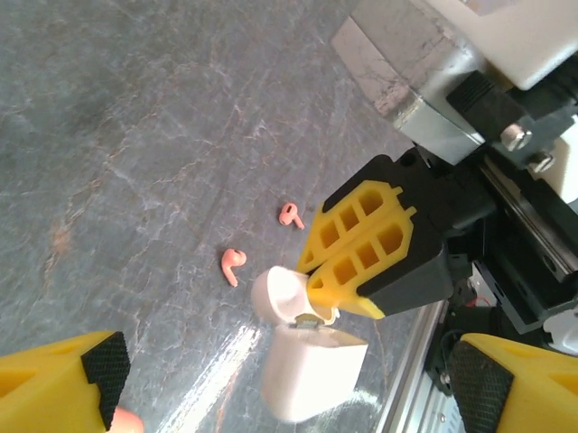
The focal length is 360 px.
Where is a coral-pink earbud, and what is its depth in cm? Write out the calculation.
Pixel: (233, 257)
Edge pixels: (226, 278), (237, 250)
Span in pixels = √((237 - 226)² + (278 - 250)²) = 30 px
Physical span ≈ 2.6 cm
Depth = focal length · physical span / span in pixels = 360 · 2.6 / 30 = 31.2 cm
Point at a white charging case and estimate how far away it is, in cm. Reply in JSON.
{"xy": [312, 370], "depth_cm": 11.8}
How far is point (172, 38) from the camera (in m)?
0.315
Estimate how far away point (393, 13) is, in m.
0.085
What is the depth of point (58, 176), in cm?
23.6
